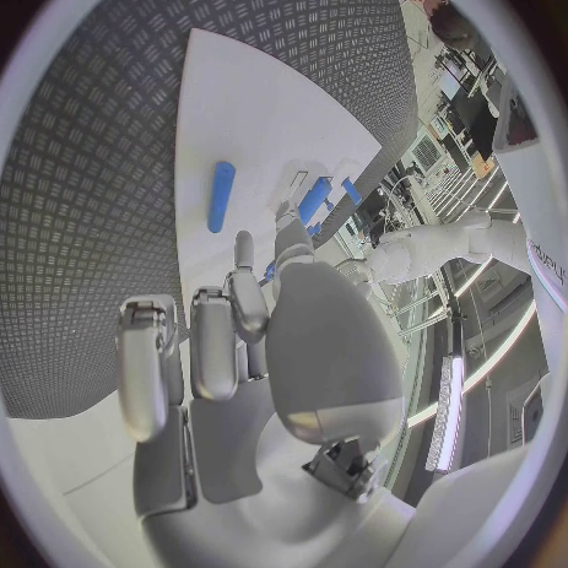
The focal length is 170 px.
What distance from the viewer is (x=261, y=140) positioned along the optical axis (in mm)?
110

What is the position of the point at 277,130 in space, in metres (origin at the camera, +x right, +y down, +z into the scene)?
(-0.004, -0.098, 0.111)

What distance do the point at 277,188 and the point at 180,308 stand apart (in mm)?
214

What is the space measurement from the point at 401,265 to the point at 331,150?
35.2 cm

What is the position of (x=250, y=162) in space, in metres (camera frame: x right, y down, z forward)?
(-0.026, -0.080, 0.121)

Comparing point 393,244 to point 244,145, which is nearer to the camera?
point 244,145

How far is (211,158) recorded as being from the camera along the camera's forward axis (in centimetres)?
9.5

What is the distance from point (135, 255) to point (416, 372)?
2.74m

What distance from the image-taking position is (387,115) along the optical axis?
0.19m

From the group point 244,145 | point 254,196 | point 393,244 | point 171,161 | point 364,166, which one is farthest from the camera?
point 393,244

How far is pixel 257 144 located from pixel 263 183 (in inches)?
1.65

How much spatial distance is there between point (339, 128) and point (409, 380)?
8.423 feet

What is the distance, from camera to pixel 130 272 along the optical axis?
4.42 inches

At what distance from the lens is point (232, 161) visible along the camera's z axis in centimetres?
10.8

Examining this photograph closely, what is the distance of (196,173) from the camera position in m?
0.10

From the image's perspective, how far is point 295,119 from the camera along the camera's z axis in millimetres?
111

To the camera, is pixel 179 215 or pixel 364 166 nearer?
pixel 179 215

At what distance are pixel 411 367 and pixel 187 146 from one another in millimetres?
2717

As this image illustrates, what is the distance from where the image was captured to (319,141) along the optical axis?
0.15 m

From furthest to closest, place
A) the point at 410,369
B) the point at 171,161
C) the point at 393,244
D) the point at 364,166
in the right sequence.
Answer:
the point at 410,369 → the point at 393,244 → the point at 364,166 → the point at 171,161

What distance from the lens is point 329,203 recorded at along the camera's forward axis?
0.28 metres

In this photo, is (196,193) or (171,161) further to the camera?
(196,193)

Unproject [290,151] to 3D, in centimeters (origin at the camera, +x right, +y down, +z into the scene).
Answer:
(0.7, -10.1, 13.9)
